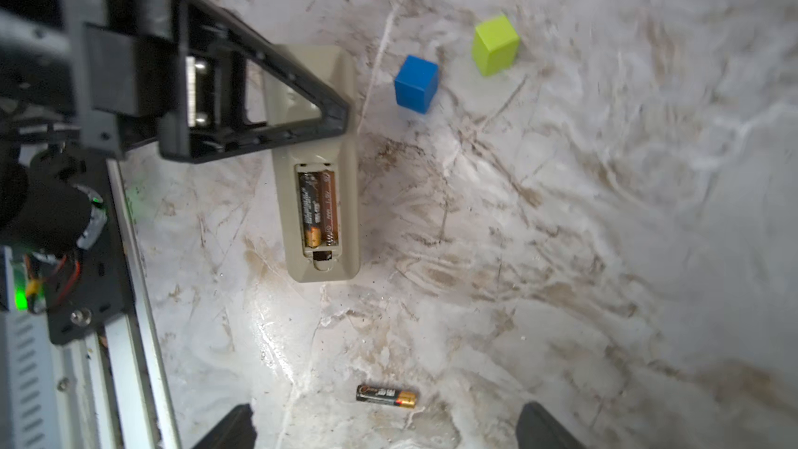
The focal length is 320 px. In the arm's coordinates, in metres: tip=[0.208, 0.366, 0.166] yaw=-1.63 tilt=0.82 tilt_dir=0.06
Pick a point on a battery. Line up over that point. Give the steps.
Battery: pixel (386, 396)
Going straight down, the gripper lands at: (409, 385)
Gap right in the picture ≈ -0.018 m
Gap up in the picture ≈ -0.006 m
Picture right, in the arm's axes = (cos(yaw), sin(yaw)) = (cos(-1.63), sin(-1.63)) = (-0.059, -0.998)
Picture up, in the arm's axes = (-sin(yaw), cos(yaw)) = (0.998, -0.059)
Move = gap right × picture right + gap up × picture up = -0.018 × (-0.059, -0.998) + (-0.006) × (0.998, -0.059) = (-0.005, 0.018) m
New position = tip + move = (0.208, 0.366) + (-0.005, 0.018) = (0.203, 0.384) m
Length of the move = √((-0.005)² + 0.018²) = 0.019 m
Lined up to begin with (within 0.02 m)? 0.019 < 0.02, so yes
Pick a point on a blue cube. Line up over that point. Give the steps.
Blue cube: pixel (417, 77)
Going straight down, the gripper lands at: (409, 385)
Gap right in the picture ≈ 0.016 m
Gap up in the picture ≈ 0.234 m
Picture right, in the arm's axes = (cos(yaw), sin(yaw)) = (cos(-1.63), sin(-1.63)) = (-0.059, -0.998)
Picture up, in the arm's axes = (-sin(yaw), cos(yaw)) = (0.998, -0.059)
Move = gap right × picture right + gap up × picture up = 0.016 × (-0.059, -0.998) + 0.234 × (0.998, -0.059) = (0.233, -0.030) m
New position = tip + move = (0.208, 0.366) + (0.233, -0.030) = (0.441, 0.336) m
Length of the move = √(0.233² + (-0.030)²) = 0.235 m
Lined up to begin with (within 0.02 m)? 0.235 ≥ 0.02, so no
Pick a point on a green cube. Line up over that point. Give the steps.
Green cube: pixel (495, 44)
Going straight down, the gripper lands at: (409, 385)
Gap right in the picture ≈ 0.086 m
Gap up in the picture ≈ 0.260 m
Picture right, in the arm's axes = (cos(yaw), sin(yaw)) = (cos(-1.63), sin(-1.63)) = (-0.059, -0.998)
Picture up, in the arm's axes = (-sin(yaw), cos(yaw)) = (0.998, -0.059)
Move = gap right × picture right + gap up × picture up = 0.086 × (-0.059, -0.998) + 0.260 × (0.998, -0.059) = (0.254, -0.101) m
New position = tip + move = (0.208, 0.366) + (0.254, -0.101) = (0.462, 0.265) m
Length of the move = √(0.254² + (-0.101)²) = 0.273 m
Lined up to begin with (within 0.02 m)? 0.273 ≥ 0.02, so no
